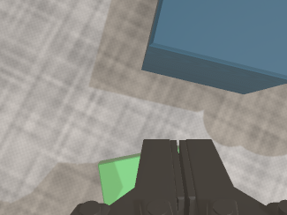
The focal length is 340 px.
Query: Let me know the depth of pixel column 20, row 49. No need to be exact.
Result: 19 centimeters
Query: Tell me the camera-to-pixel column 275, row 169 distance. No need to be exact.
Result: 20 centimeters
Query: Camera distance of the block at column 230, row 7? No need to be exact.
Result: 13 centimeters
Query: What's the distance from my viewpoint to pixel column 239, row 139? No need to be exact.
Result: 20 centimeters
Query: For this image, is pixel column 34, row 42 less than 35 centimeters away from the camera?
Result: Yes
